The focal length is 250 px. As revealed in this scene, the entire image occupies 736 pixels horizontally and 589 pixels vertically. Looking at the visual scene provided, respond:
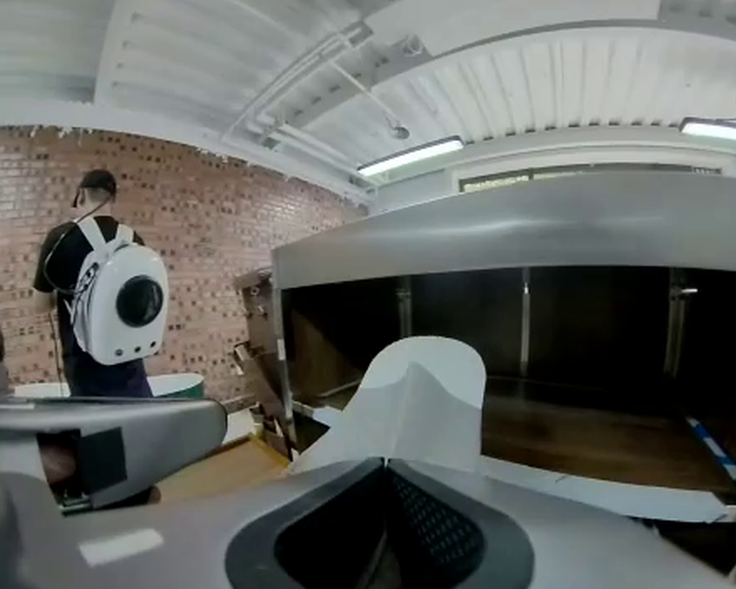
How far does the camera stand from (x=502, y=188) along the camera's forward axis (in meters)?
0.21

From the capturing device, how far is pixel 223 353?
2.12 metres

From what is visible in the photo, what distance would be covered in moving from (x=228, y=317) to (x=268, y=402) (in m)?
1.99

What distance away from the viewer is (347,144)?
9.756 ft

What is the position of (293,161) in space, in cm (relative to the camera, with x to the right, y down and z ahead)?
(-85.9, -154.3, 278.6)

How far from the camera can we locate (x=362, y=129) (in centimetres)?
268.8

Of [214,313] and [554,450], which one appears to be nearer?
[554,450]

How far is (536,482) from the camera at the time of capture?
202mm

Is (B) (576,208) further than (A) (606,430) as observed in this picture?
No

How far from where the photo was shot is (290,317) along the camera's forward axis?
0.48 m

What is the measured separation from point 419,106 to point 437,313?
2540 mm

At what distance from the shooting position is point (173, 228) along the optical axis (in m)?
1.85

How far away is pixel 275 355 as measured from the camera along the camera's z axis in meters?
0.52

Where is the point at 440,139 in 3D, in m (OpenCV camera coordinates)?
(0.674, -1.528, 2.267)

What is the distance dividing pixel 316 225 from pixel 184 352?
2053mm

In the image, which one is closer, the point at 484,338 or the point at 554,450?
the point at 554,450

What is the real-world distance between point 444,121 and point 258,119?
1.88 meters

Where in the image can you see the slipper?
(412, 397)
